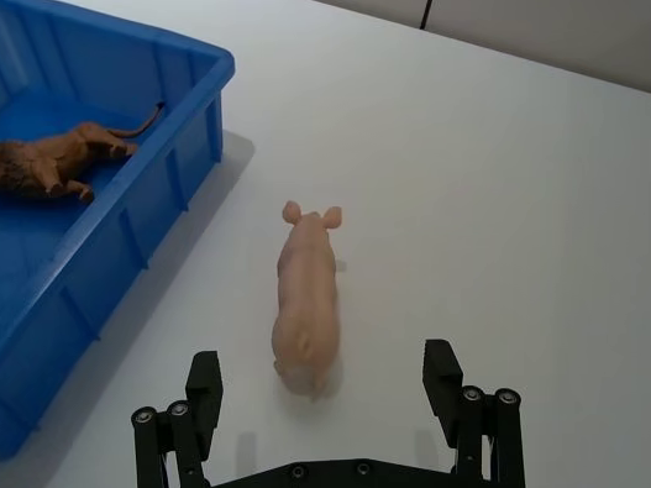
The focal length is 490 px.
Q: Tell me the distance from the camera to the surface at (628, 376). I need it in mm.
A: 268 mm.
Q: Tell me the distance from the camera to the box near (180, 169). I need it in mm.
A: 268 mm.
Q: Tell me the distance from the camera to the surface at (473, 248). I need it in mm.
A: 311 mm.
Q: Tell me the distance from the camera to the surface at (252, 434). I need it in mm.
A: 226 mm.
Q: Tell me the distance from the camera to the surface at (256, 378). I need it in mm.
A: 242 mm.
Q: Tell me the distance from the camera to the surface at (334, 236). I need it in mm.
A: 303 mm.
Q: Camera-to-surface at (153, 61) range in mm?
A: 296 mm.
